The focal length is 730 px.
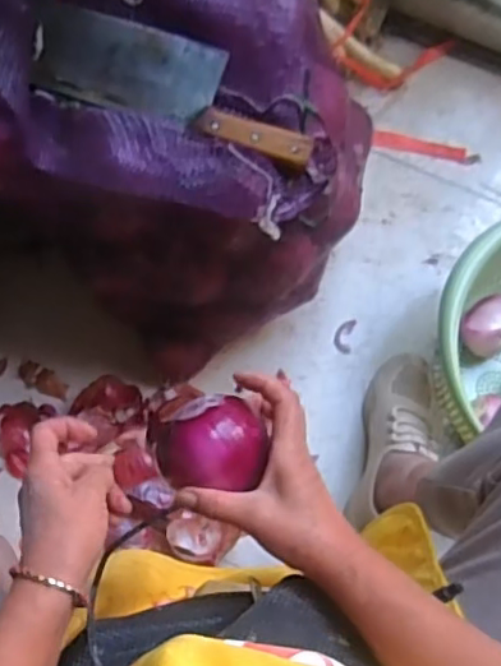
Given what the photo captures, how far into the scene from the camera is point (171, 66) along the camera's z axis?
29.83 inches

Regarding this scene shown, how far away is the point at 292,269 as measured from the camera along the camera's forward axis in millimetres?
831

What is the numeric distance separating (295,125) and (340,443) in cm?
40.3

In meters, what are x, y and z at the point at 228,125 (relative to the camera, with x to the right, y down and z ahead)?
(-0.025, -0.191, 0.742)

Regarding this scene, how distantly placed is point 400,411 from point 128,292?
358 mm

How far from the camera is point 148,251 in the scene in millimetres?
778

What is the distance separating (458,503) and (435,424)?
0.949 ft

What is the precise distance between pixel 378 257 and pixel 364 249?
0.071ft

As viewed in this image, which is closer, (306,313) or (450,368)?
(450,368)

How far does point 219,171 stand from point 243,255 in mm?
97

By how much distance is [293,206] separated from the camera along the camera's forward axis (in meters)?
0.743

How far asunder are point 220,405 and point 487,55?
83.9cm

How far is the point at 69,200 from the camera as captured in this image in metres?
0.718

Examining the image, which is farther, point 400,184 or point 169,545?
point 400,184

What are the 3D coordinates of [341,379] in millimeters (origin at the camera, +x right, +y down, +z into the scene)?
(117, 65, 992)

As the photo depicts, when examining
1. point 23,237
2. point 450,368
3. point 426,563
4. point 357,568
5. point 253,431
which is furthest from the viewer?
point 23,237

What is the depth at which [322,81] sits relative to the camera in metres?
0.820

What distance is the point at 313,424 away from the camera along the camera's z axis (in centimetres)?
97.2

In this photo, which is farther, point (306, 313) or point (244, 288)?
point (306, 313)

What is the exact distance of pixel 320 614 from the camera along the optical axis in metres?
0.477

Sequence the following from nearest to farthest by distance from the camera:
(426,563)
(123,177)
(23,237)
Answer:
(426,563) → (123,177) → (23,237)

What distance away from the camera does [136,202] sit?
710 mm

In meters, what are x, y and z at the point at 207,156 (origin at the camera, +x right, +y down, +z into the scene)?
(-0.043, -0.158, 0.713)
